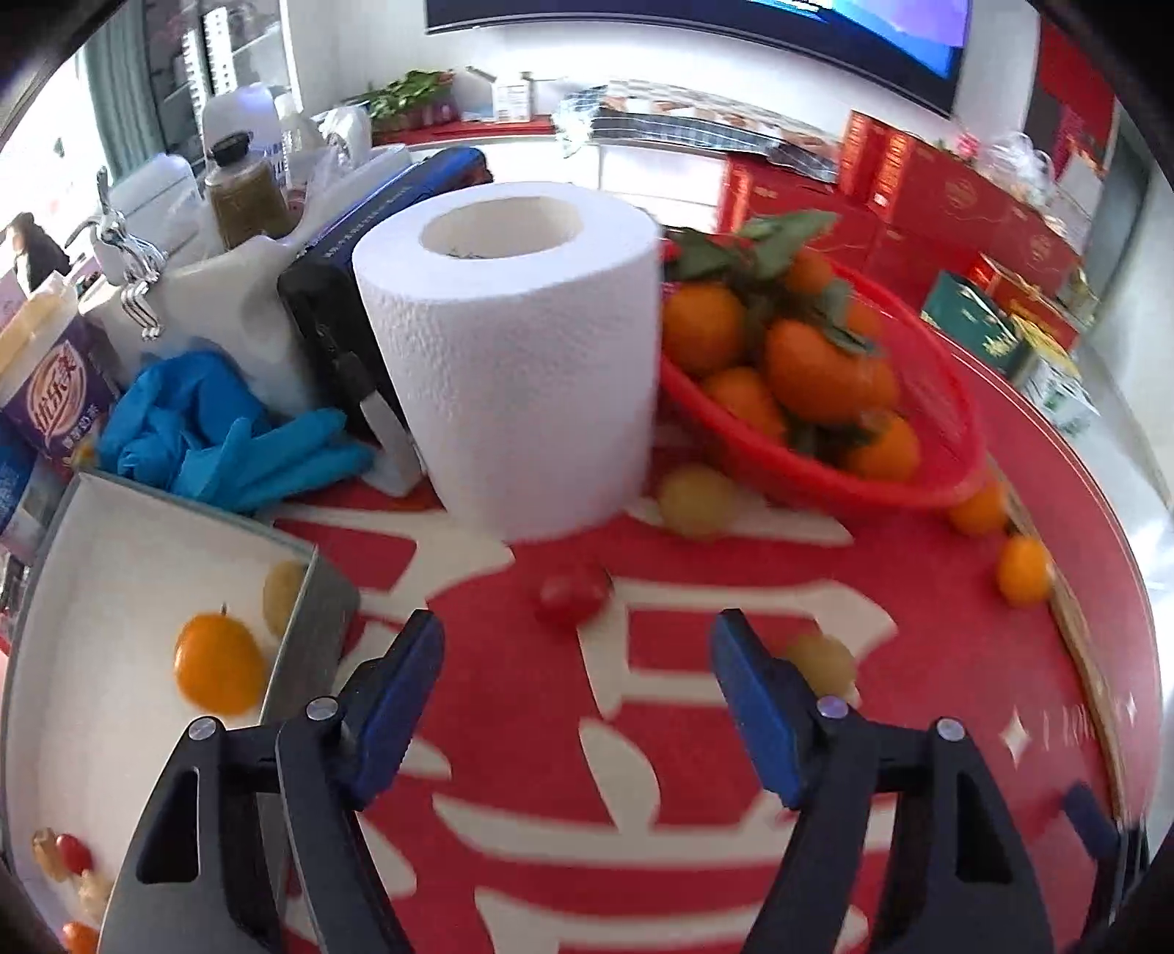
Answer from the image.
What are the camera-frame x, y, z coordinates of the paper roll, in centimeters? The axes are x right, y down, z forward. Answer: (-1.3, -3.1, 9.2)
